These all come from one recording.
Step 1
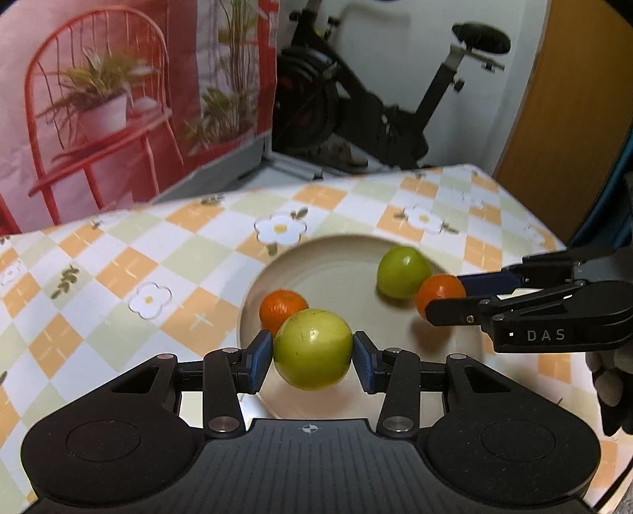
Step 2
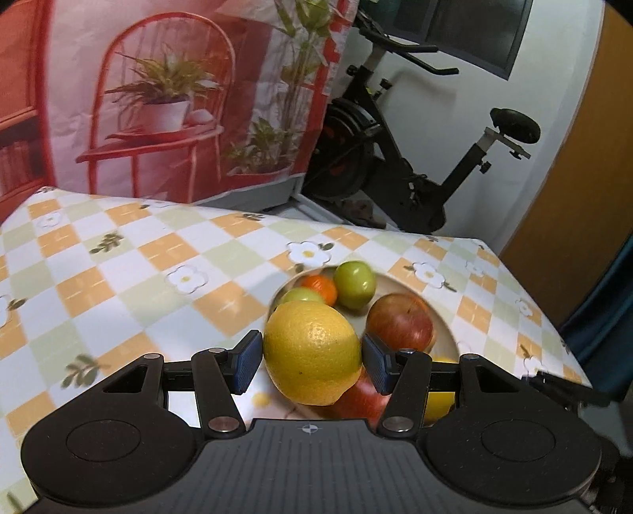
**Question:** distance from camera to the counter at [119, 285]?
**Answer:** About 257 mm.

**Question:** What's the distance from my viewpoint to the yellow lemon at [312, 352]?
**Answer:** About 133 mm.

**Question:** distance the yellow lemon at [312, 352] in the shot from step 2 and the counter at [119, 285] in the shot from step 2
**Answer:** About 233 mm.

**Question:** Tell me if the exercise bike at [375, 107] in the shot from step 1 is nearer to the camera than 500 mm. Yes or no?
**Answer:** No.

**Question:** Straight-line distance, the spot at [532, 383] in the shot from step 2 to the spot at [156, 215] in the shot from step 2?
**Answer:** About 470 mm.

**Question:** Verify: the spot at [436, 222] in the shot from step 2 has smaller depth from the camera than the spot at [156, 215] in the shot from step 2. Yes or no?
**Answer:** No.

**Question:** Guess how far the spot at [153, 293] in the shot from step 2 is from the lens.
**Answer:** About 264 mm.

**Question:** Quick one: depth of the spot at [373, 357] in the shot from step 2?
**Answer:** About 125 mm.

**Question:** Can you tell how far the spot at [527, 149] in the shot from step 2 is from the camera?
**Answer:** About 976 mm.

